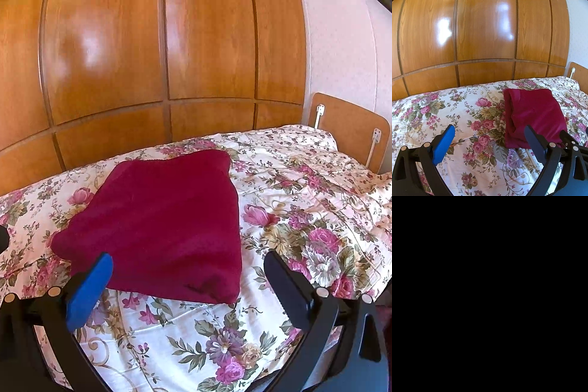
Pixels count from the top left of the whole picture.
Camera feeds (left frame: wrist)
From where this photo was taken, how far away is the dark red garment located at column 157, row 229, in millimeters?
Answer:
186 mm.
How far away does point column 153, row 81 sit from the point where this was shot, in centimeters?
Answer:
50.5 cm.
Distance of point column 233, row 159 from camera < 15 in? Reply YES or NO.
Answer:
NO.
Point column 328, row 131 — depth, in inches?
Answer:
27.8 in.
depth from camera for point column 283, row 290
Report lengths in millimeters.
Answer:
78 mm.
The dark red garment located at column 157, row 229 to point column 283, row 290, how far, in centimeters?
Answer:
13.8 cm.
